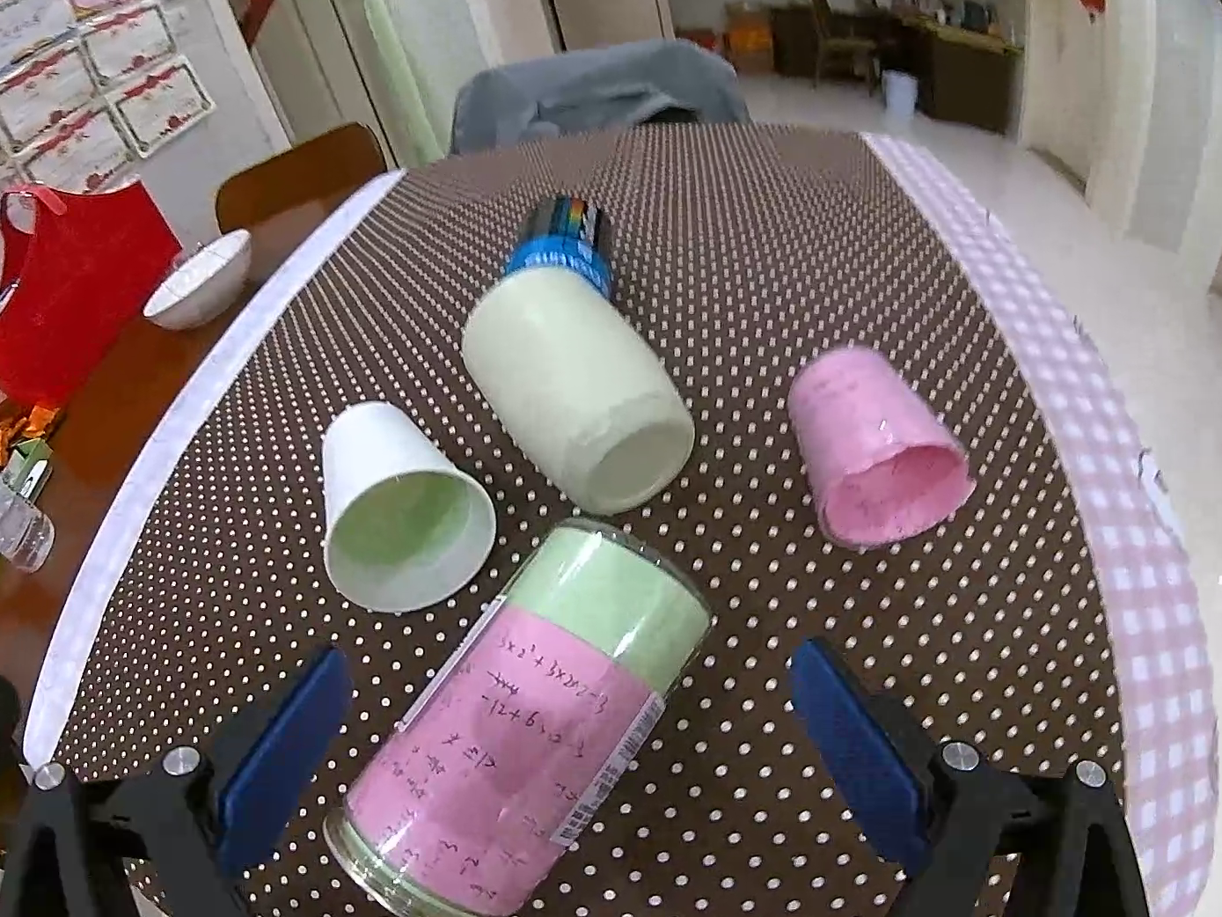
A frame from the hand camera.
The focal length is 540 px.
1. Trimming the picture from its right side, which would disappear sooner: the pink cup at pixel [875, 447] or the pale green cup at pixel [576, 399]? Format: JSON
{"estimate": "the pink cup"}
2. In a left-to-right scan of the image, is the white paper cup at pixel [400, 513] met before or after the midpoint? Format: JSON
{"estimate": "before"}
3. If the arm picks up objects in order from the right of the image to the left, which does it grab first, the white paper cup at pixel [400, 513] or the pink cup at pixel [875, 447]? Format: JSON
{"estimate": "the pink cup"}
